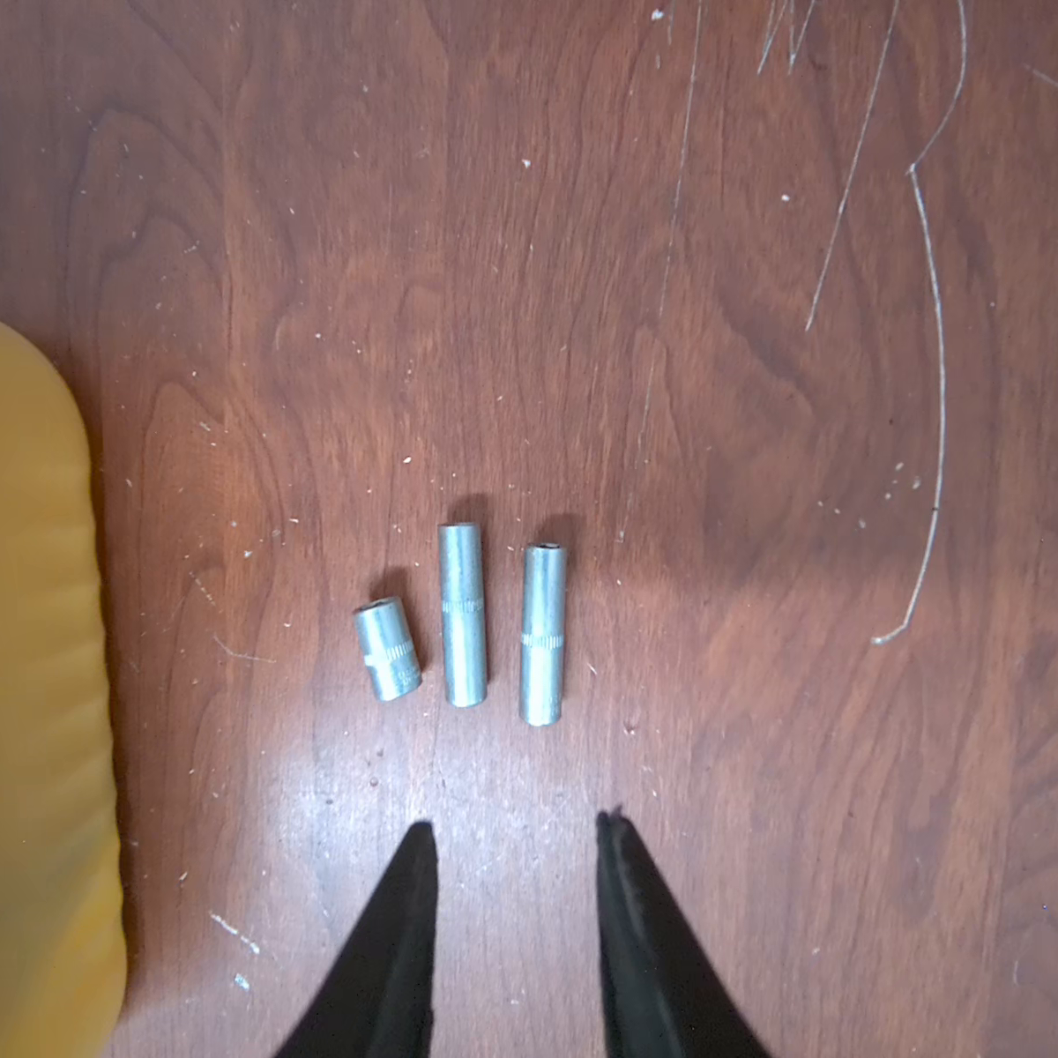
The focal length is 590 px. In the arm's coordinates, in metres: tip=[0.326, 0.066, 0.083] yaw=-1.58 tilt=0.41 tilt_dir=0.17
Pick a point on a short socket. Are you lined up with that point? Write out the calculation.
Short socket: at (380, 619)
Where the gripper would land: (551, 706)
Gap right in the picture ≈ -0.046 m
Gap up in the picture ≈ 0.022 m
Picture right, in the arm's axes = (cos(yaw), sin(yaw)) = (cos(-1.58), sin(-1.58)) = (-0.009, -1.000)
Picture up, in the arm's axes = (-sin(yaw), cos(yaw)) = (1.000, -0.009)
Move = gap right · picture right + gap up · picture up = -0.046 · (-0.009, -1.000) + 0.022 · (1.000, -0.009) = (0.022, 0.046) m
New position = tip + move = (0.326, 0.066) + (0.022, 0.046) = (0.348, 0.112) m
Distance to move = √(0.022² + 0.046²) = 0.051 m
Lined up (within 0.02 m)? 0.051 ≥ 0.02, so no
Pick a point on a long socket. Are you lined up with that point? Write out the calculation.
Long socket: at (545, 556)
Where the gripper would land: (551, 706)
Gap right in the picture ≈ -0.002 m
Gap up in the picture ≈ 0.038 m
Picture right, in the arm's axes = (cos(yaw), sin(yaw)) = (cos(-1.58), sin(-1.58)) = (-0.009, -1.000)
Picture up, in the arm's axes = (-sin(yaw), cos(yaw)) = (1.000, -0.009)
Move = gap right · picture right + gap up · picture up = -0.002 · (-0.009, -1.000) + 0.038 · (1.000, -0.009) = (0.038, 0.002) m
New position = tip + move = (0.326, 0.066) + (0.038, 0.002) = (0.364, 0.068) m
Distance to move = √(0.038² + 0.002²) = 0.038 m
Lined up (within 0.02 m)? 0.038 ≥ 0.02, so no
